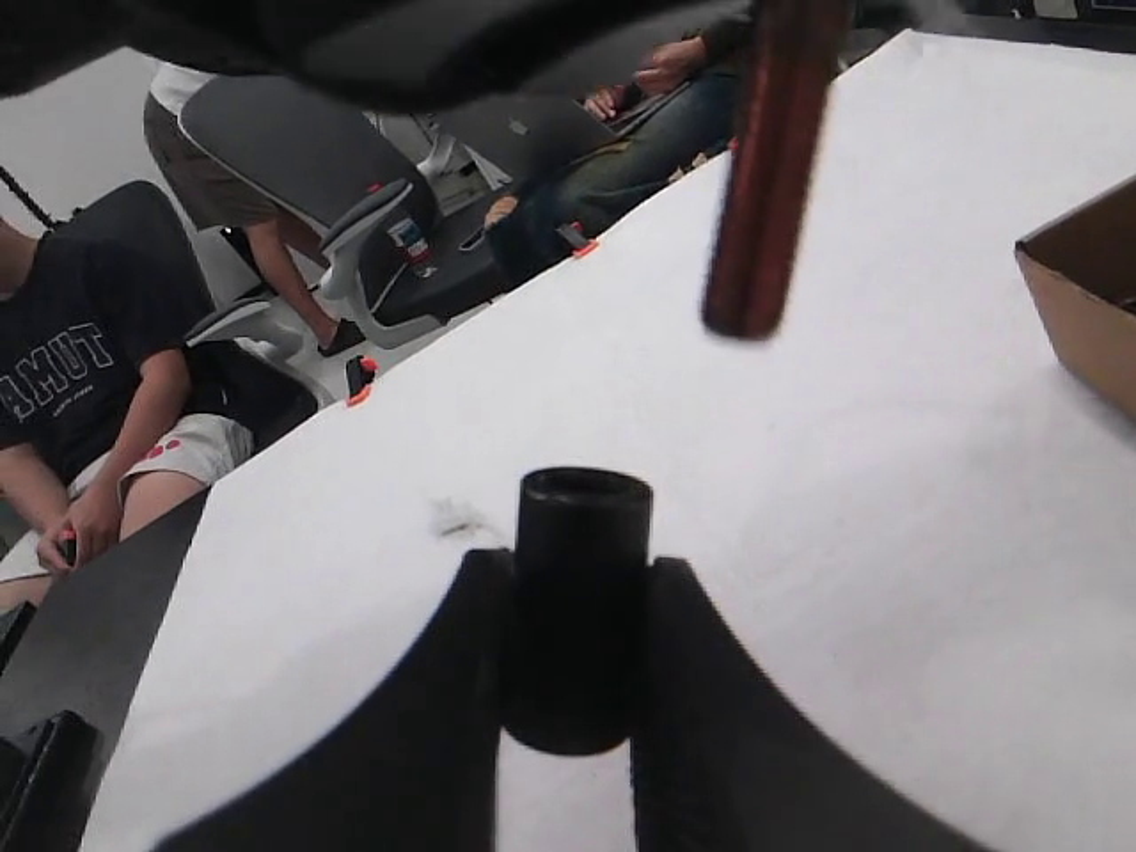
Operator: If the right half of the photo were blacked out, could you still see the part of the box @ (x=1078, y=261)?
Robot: no
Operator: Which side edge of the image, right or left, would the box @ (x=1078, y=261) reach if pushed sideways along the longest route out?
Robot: left
